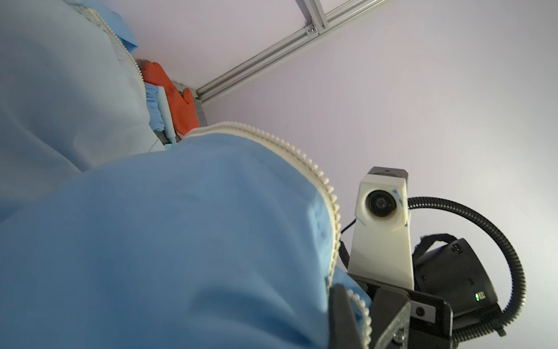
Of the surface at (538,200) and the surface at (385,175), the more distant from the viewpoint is the surface at (538,200).
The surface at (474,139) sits 56 centimeters from the camera.
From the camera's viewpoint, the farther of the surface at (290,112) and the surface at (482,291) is the surface at (290,112).
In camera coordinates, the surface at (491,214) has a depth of 57 centimeters.
